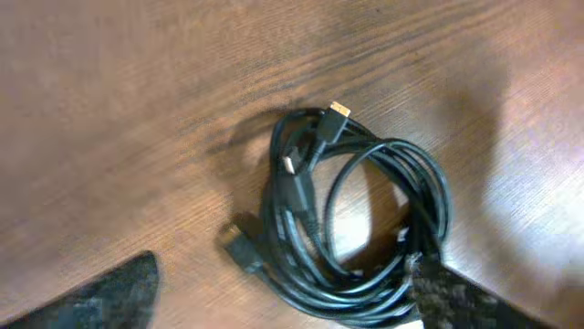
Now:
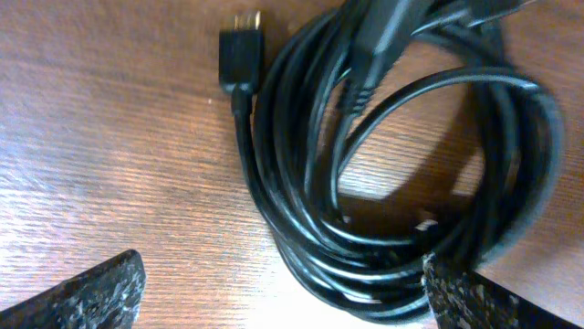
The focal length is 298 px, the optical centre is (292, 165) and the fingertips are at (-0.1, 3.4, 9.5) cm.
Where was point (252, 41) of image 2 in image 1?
[241, 239]
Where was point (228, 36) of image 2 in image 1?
[228, 246]
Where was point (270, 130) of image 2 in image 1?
[283, 272]
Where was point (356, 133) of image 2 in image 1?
[325, 235]
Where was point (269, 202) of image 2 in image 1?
[305, 304]
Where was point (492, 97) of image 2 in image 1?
[373, 155]
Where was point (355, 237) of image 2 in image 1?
[370, 284]
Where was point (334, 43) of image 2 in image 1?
[282, 214]
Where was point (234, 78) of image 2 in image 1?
[248, 264]
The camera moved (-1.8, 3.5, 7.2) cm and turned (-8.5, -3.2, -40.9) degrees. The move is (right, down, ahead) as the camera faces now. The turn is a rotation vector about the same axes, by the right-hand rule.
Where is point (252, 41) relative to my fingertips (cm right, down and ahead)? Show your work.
In image 1: (241, 239)
Lens distortion: small
Corrected for the turn = (241, 239) rotated by (8.5, 3.2, 40.9) degrees = (237, 152)
Shift in y = 152 - 41 = 111 px
Pixels from centre = 152 - 165 = -13 px
Depth = (focal length * move down - pixels from centre * move ahead) / shift = (298 * 3.5 - (-13) * 7.2) / 111 = (1043 - (-93.6)) / 111 = 1136.6 / 111 = 10.2 cm
Right of the camera = (x - centre x) * depth / focal length = (252 - 292) * 10.2 / 298 = -1.4 cm
Down from the camera = (y - centre y) * depth / focal length = (41 - 165) * 10.2 / 298 = -4.2 cm
From the fingertips = (right, down, depth) - fingertips = (-1.4, -4.2, 10.2) - (-0.1, 3.4, 9.5) = (-1.3, -7.6, 0.7) cm
Between the fingers? no
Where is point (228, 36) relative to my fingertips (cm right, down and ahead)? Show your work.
In image 1: (228, 246)
Lens distortion: small
Corrected for the turn = (228, 246) rotated by (8.5, 3.2, 40.9) degrees = (224, 149)
Shift in y = 149 - 36 = 113 px
Pixels from centre = 149 - 165 = -16 px
Depth = (focal length * move down - pixels from centre * move ahead) / shift = (298 * 3.5 - (-16) * 7.2) / 113 = (1043 - (-115.2)) / 113 = 1158.2 / 113 = 10.2 cm
Right of the camera = (x - centre x) * depth / focal length = (228 - 292) * 10.2 / 298 = -2.2 cm
Down from the camera = (y - centre y) * depth / focal length = (36 - 165) * 10.2 / 298 = -4.4 cm
From the fingertips = (right, down, depth) - fingertips = (-2.2, -4.4, 10.2) - (-0.1, 3.4, 9.5) = (-2.1, -7.8, 0.7) cm
Between the fingers? no
